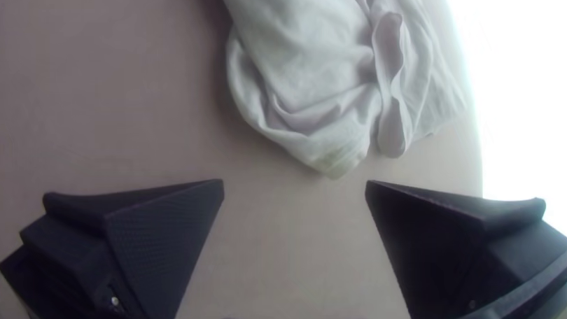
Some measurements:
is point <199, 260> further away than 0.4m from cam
No
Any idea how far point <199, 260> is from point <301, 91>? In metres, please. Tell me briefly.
Close to 0.154m.
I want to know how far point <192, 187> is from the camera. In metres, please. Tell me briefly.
I'd estimate 0.083m.
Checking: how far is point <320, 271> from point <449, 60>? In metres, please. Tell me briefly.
Somewhere around 0.365m.
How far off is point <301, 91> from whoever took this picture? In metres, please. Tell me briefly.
Maybe 0.166m.
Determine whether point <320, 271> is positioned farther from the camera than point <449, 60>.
No
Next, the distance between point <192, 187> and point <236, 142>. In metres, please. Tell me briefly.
Straight line: 0.096m.
